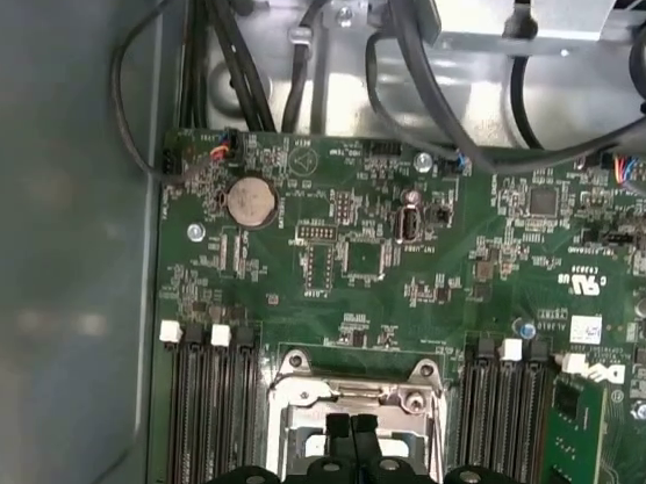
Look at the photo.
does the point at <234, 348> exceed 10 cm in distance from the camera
Yes.

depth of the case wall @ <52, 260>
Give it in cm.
About 13.1 cm from the camera.

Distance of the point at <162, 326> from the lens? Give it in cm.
Close to 18.0 cm.

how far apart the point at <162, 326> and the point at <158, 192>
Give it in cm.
approx 5.8 cm

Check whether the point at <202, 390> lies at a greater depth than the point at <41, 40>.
Yes.

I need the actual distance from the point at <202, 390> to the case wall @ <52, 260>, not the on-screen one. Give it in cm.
Approximately 9.0 cm.

